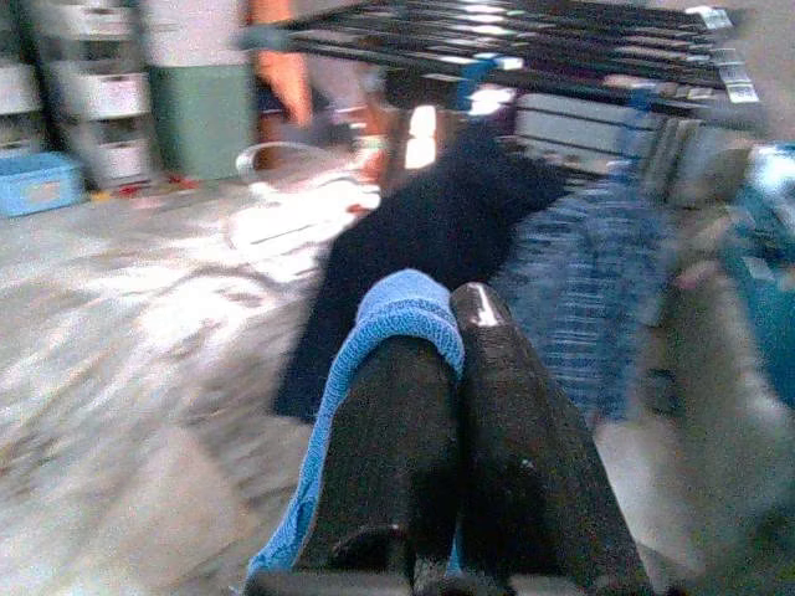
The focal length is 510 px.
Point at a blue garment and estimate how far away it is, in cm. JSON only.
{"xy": [580, 273], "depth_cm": 48.4}
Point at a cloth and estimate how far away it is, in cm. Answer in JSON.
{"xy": [406, 303], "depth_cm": 7.5}
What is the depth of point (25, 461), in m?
0.993
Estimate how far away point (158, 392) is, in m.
1.189
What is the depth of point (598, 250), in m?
0.480
